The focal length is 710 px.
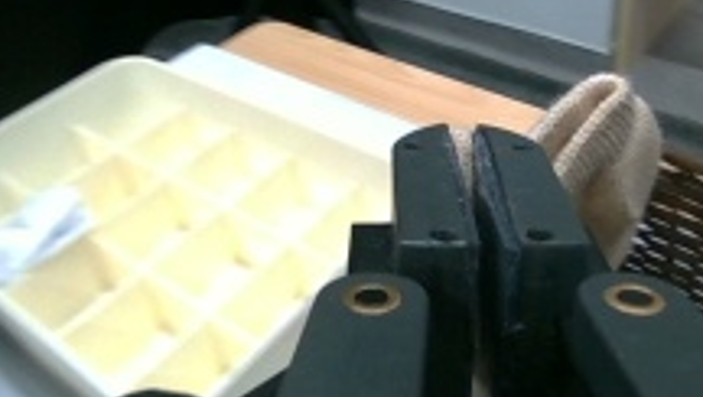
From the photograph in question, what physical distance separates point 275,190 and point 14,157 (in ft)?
0.63

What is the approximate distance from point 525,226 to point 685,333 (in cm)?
2.1

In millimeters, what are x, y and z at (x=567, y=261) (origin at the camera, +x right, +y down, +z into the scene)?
(24, 7, 76)

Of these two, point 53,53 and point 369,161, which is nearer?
point 369,161

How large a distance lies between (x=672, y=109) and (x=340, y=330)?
5.223 ft

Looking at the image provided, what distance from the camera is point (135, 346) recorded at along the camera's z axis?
426 millimetres

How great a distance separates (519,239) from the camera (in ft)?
0.25

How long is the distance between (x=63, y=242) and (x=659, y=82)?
144.7cm

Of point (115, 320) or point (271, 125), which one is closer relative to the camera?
point (115, 320)

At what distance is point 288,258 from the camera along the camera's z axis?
422 mm

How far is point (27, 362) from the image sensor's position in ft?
1.46

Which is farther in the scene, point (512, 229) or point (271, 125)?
point (271, 125)

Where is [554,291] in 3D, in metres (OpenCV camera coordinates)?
(0.022, 0.010, 0.077)

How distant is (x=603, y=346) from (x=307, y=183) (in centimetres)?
42.6

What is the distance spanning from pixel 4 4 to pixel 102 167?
85.5 cm

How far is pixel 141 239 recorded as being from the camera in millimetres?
475

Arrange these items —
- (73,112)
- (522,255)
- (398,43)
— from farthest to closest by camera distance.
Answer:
1. (398,43)
2. (73,112)
3. (522,255)

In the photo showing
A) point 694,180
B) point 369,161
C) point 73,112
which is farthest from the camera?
point 73,112

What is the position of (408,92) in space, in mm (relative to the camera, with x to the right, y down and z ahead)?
(53, -96, 634)

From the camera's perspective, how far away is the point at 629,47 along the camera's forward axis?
5.110 ft

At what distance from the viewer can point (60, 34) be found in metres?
1.30

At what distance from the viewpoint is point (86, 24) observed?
1335 millimetres

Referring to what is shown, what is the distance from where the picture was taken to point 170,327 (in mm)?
436
